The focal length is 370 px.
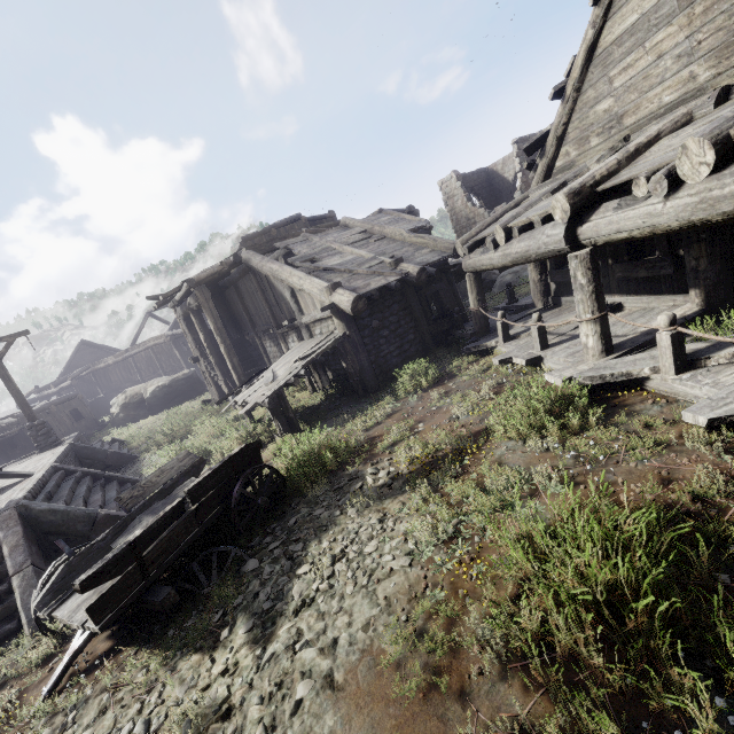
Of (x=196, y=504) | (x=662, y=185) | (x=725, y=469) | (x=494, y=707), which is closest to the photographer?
(x=494, y=707)

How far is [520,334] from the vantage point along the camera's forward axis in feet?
29.0

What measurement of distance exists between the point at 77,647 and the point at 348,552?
11.0 ft

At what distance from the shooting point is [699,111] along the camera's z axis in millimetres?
5297

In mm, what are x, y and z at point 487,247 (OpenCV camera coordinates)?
(2741, -2715, 8312)

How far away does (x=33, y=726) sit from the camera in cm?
379

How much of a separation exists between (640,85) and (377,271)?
22.1ft

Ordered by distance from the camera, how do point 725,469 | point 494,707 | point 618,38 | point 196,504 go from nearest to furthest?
1. point 494,707
2. point 725,469
3. point 196,504
4. point 618,38

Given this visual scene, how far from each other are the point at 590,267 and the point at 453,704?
5659mm

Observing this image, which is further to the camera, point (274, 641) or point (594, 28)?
point (594, 28)

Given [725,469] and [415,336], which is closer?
[725,469]

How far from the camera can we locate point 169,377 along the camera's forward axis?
1020 inches

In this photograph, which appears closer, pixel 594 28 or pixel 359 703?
pixel 359 703

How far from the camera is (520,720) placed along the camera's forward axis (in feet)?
7.68

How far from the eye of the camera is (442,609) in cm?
319

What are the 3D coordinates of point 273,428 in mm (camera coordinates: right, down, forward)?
(-2485, 1631, 9758)

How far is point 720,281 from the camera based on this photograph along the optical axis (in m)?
5.69

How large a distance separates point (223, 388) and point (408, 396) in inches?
408

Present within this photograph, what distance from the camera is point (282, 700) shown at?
3.06m

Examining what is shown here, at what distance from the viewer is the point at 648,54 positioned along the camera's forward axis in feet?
19.8

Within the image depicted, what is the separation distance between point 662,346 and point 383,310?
7.34 metres

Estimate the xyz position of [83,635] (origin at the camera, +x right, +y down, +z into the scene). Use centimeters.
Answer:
(-342, 324, 443)

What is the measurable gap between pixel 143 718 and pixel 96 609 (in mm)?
1271
